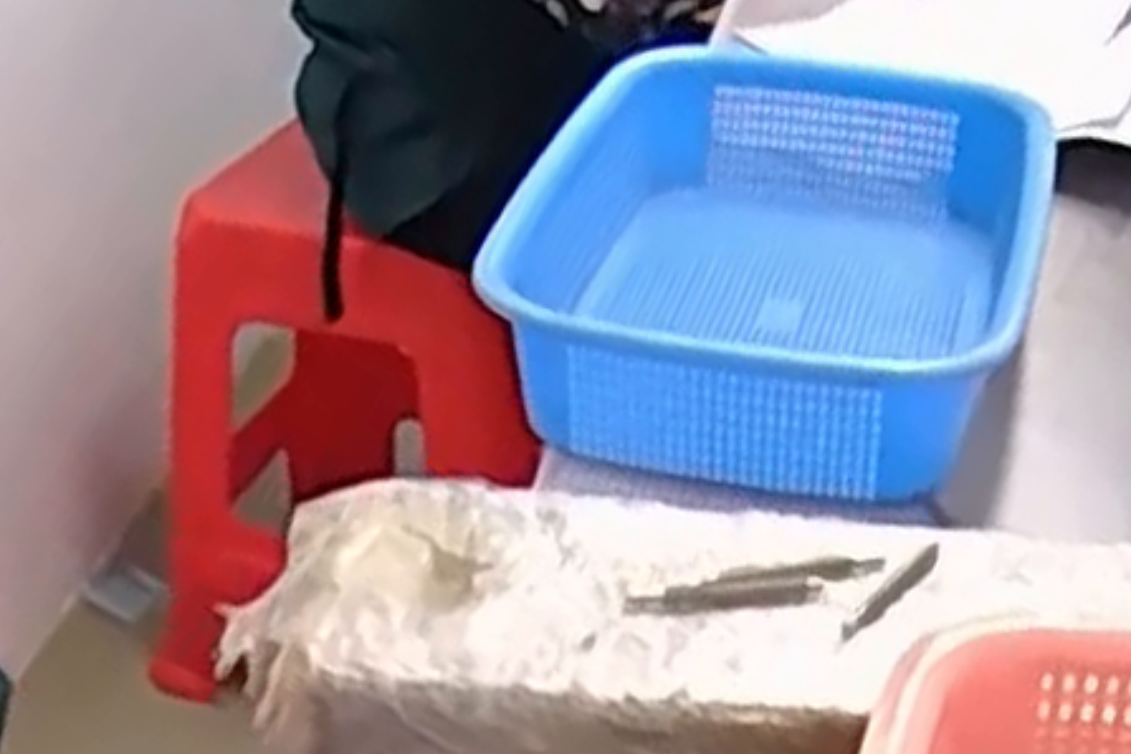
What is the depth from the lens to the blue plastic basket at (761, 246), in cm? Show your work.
Edge pixels: (471, 275), (1037, 275)
Actual size across the view ~ 23.9 cm
Size in pixels = 1037 - 471 = 566 px
Focal length ~ 1860 px
Distance = focal length * actual size / size in pixels = 1860 * 23.9 / 566 = 78.5 cm
